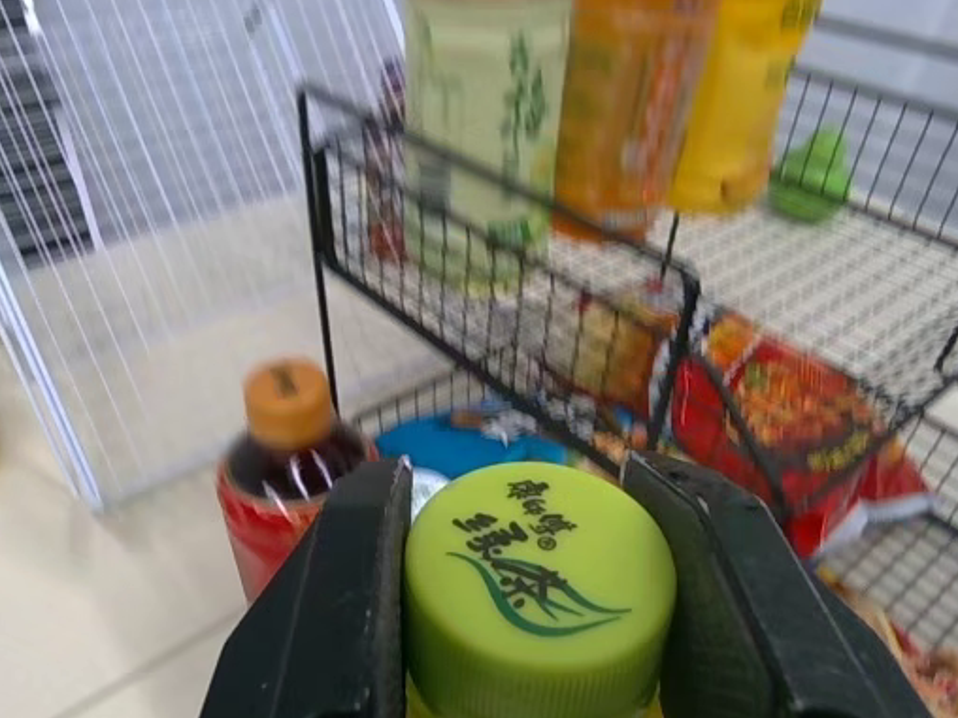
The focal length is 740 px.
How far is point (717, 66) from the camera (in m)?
0.314
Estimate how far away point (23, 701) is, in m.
0.328
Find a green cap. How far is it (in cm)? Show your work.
Location: (540, 579)
Edge pixels: (406, 616), (670, 616)
Size in the image = 670 - 406 = 264 px
True size ≈ 2.7 cm
Distance from the camera = focal length × true size / size in the image = 740 × 2.7 / 264 = 7.6 cm
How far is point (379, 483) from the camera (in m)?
0.087
